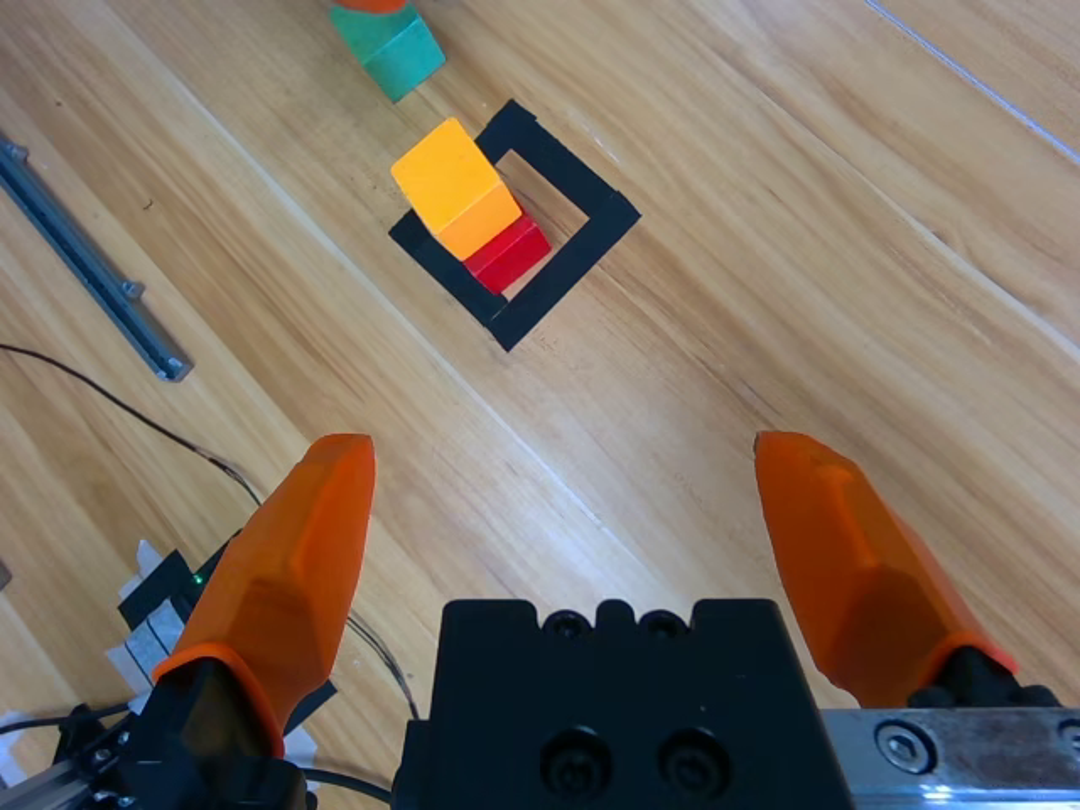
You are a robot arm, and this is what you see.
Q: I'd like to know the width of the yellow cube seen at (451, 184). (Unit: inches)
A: 2.0 inches or so.
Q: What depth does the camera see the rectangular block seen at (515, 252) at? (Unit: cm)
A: Its depth is about 33.2 centimetres.
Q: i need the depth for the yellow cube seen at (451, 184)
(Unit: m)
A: 0.288 metres or so.
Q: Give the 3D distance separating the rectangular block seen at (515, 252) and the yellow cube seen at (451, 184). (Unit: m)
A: Somewhere around 0.055 metres.
